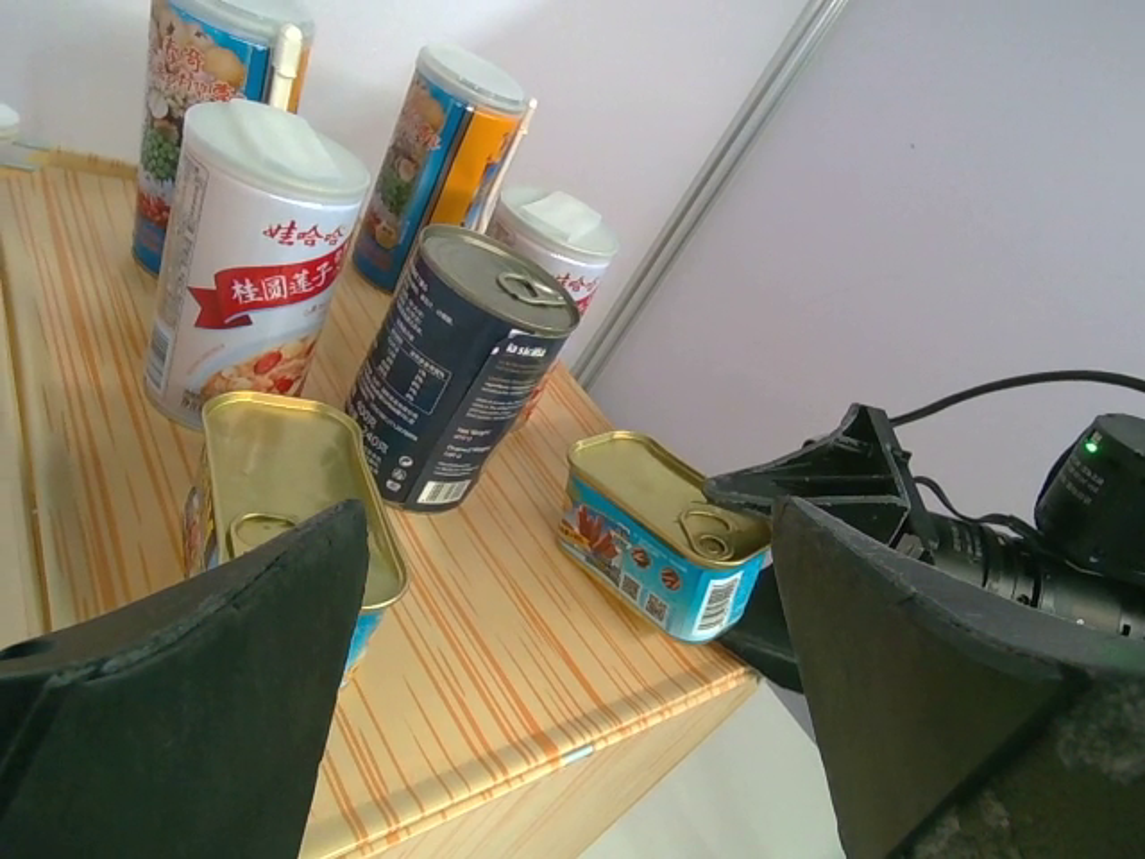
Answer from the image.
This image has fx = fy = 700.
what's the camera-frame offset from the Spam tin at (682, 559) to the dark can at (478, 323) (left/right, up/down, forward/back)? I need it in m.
0.080 m left; 0.093 m up; 0.014 m back.

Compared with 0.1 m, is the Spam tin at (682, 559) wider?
No.

